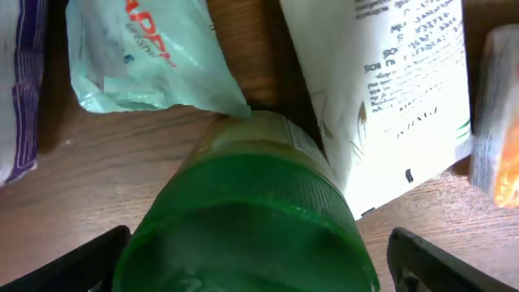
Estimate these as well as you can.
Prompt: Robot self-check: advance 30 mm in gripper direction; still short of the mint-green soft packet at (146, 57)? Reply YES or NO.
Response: NO.

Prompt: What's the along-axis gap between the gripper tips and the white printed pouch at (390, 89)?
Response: 1.5 cm ahead.

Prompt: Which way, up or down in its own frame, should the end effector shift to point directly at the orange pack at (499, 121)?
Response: To aim directly at the orange pack at (499, 121), the end effector must shift, in its own frame, up.

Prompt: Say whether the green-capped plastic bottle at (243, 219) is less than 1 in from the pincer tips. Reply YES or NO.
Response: NO.

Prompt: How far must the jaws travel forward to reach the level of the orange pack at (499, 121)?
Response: Approximately 3.3 cm.

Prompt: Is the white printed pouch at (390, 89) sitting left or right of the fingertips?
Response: Right, judging by the image.

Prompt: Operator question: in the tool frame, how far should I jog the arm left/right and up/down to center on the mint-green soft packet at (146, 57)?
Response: The in-plane displacement from the gripper axis to the mint-green soft packet at (146, 57) amounts to 3.6 cm left and 6.2 cm up.

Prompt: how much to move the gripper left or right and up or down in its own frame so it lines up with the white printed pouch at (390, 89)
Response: To line the gripper up with the white printed pouch at (390, 89) in its own frame, it should move 4.4 cm right and 5.2 cm up.

